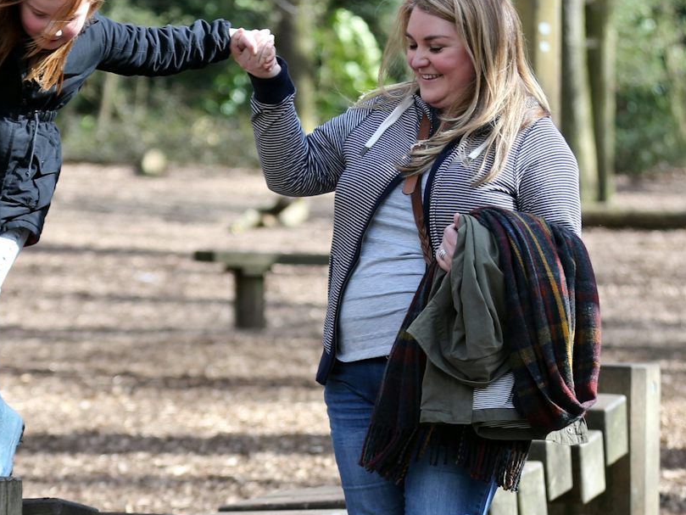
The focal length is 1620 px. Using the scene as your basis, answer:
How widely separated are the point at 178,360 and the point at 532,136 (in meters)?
6.82

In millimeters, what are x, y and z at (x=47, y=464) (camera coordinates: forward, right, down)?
(7324, -1342, 938)

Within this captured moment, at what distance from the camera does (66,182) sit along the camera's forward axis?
929 inches

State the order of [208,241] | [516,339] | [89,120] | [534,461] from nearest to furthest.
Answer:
[516,339] < [534,461] < [208,241] < [89,120]

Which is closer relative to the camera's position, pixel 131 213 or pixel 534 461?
pixel 534 461

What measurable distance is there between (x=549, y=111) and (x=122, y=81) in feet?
81.8

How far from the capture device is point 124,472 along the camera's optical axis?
7197 millimetres

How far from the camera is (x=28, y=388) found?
30.3 feet

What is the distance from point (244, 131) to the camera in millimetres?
27127

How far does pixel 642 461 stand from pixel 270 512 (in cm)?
155

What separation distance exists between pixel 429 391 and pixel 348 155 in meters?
0.63

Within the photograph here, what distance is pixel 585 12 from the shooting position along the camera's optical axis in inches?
933

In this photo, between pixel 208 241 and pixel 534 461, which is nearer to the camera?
pixel 534 461

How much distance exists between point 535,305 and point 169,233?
1467 centimetres

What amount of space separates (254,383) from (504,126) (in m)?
5.96

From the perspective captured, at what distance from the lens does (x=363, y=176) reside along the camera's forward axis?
3536mm

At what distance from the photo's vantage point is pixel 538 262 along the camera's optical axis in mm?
3252

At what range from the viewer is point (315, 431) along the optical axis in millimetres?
7928

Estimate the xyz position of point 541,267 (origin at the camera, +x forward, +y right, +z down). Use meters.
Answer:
(3.25, 0.40, 0.02)

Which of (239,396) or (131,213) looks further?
(131,213)

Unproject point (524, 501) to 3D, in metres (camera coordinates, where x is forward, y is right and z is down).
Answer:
(4.57, 0.52, 0.69)

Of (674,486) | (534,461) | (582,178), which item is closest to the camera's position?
(534,461)

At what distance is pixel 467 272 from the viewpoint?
126 inches
